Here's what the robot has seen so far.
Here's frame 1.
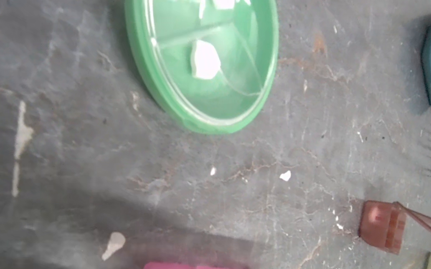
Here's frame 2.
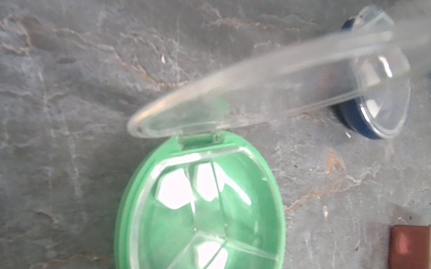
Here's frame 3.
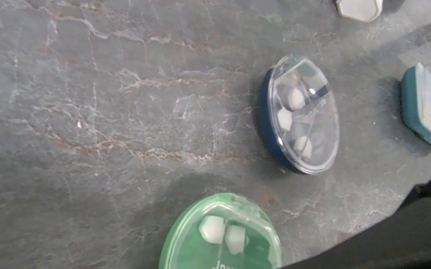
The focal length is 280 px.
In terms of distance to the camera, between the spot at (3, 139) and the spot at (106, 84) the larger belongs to the spot at (106, 84).
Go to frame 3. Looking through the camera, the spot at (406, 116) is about 339mm away.
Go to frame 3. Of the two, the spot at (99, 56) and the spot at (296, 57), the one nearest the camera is the spot at (99, 56).
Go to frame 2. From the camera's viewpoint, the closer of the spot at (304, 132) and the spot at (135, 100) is the spot at (135, 100).
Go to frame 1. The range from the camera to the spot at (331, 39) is 214mm.
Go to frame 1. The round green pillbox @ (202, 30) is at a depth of 117mm.
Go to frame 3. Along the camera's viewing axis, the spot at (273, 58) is 218mm out.
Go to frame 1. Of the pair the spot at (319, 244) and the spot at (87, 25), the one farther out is the spot at (319, 244).
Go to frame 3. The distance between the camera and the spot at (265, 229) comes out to 154mm.
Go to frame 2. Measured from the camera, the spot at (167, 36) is 119mm away.
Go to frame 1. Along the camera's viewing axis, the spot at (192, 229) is 125mm out.
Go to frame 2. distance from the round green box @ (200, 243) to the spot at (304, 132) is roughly 93mm
